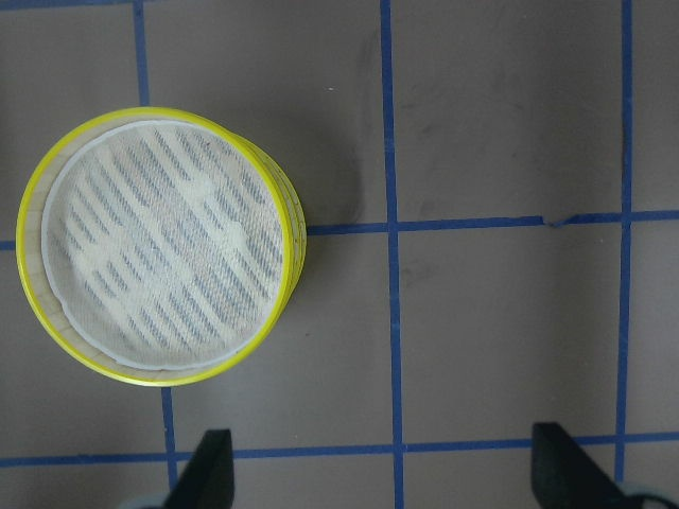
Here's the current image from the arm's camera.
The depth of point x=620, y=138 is 0.489 m.
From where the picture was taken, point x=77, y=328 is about 0.418 m away.
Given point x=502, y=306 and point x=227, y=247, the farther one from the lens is point x=502, y=306.
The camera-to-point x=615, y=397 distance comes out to 0.520 m.
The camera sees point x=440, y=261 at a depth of 0.504 m.
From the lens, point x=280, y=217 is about 0.378 m away.
